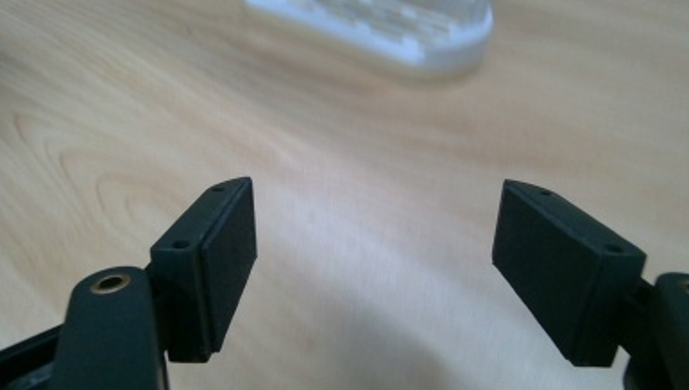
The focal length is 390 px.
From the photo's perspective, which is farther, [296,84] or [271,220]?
[296,84]

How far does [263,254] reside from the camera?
0.154m

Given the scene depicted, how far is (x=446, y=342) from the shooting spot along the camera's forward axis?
133mm

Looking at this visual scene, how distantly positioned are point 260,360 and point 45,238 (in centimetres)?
10.7

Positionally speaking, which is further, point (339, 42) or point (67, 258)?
point (339, 42)

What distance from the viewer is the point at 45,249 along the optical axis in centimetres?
15.7

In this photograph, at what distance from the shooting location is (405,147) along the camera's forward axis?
0.186 meters

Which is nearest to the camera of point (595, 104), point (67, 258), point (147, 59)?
point (67, 258)

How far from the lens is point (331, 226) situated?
16.1 cm

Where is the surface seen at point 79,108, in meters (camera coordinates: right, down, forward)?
(-0.143, -0.047, 0.208)

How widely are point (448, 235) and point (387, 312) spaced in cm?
4.1

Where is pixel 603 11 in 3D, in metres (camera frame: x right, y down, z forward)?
(0.173, -0.122, 0.256)

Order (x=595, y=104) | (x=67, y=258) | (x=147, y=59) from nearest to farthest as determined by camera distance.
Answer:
1. (x=67, y=258)
2. (x=595, y=104)
3. (x=147, y=59)

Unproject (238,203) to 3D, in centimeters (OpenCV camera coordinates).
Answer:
(-2.4, 0.2, 8.8)

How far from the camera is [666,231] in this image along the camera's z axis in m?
0.156

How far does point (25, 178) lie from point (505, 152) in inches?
8.85

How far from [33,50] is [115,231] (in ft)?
0.547

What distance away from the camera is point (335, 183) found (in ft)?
0.571

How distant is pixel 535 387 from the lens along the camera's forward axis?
0.124m

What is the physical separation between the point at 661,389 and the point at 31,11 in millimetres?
377

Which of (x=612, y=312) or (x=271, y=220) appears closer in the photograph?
(x=612, y=312)

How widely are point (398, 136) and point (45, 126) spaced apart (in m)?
0.182

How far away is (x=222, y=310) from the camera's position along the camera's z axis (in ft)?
0.245
